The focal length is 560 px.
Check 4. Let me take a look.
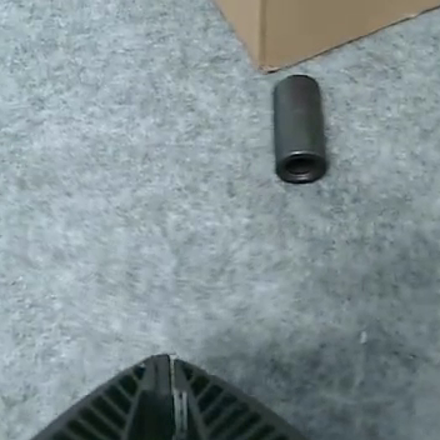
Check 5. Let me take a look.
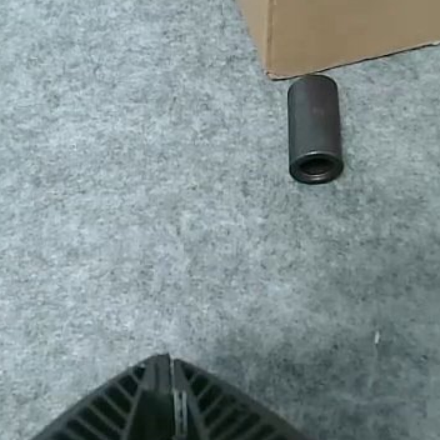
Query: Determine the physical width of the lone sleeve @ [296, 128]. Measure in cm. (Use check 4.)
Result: 1.7 cm.
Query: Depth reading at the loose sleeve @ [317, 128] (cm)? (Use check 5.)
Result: 19.0 cm.
